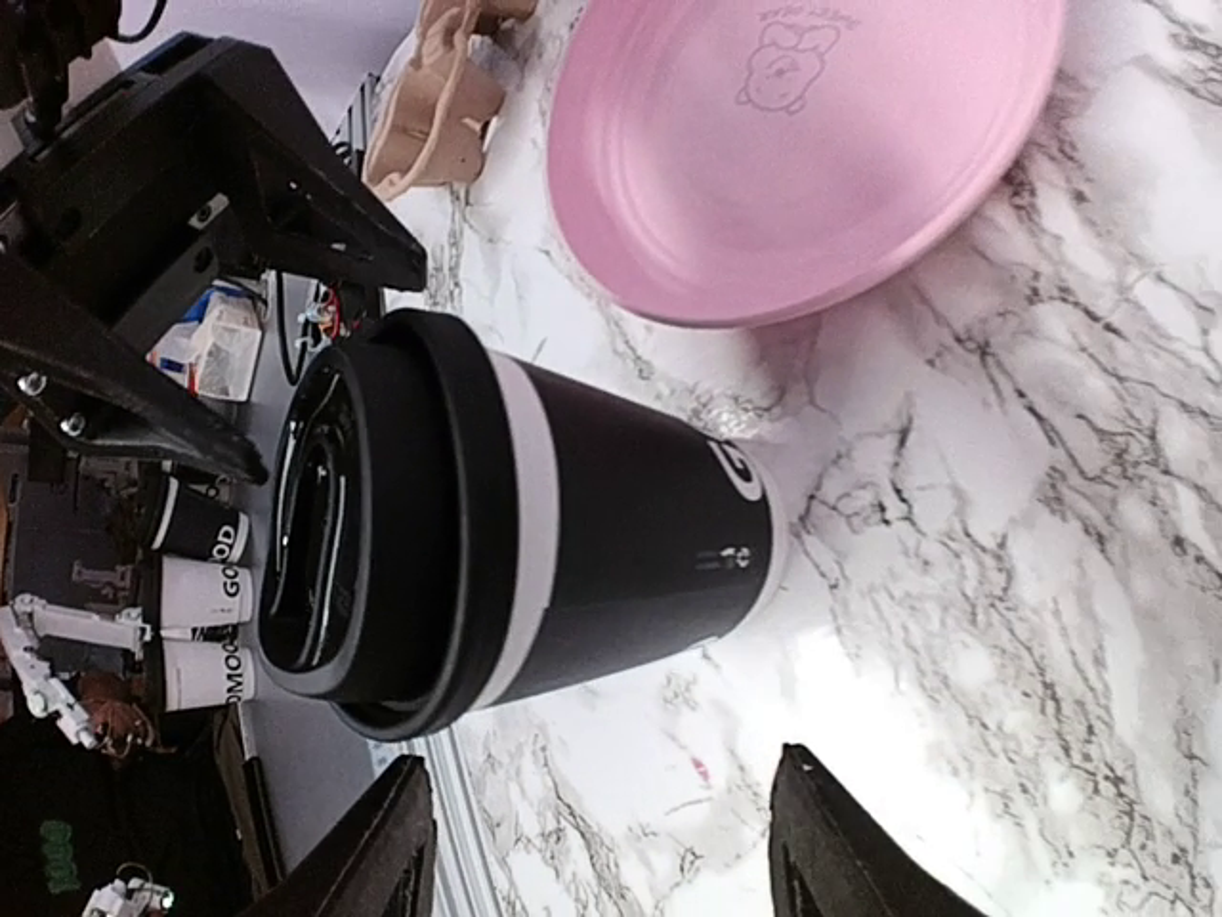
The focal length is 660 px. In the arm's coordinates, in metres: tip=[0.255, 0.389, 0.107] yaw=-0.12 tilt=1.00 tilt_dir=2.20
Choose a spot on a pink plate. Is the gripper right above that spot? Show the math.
Pink plate: pixel (757, 157)
Spot straight below the gripper: (862, 696)
Offset right in the image ≈ -0.014 m
Offset up in the image ≈ 0.165 m
Image right, in the arm's axes = (cos(yaw), sin(yaw)) = (cos(-0.12), sin(-0.12)) = (0.993, -0.120)
Image up, in the arm's axes = (-sin(yaw), cos(yaw)) = (0.120, 0.993)
Move = offset right × image right + offset up × image up = -0.014 × (0.993, -0.120) + 0.165 × (0.120, 0.993) = (0.006, 0.166) m
Goal = tip + move = (0.255, 0.389) + (0.006, 0.166) = (0.261, 0.555) m
Length of the move = √(0.006² + 0.166²) = 0.166 m
Lined up (within 0.02 m)? 0.166 ≥ 0.02, so no
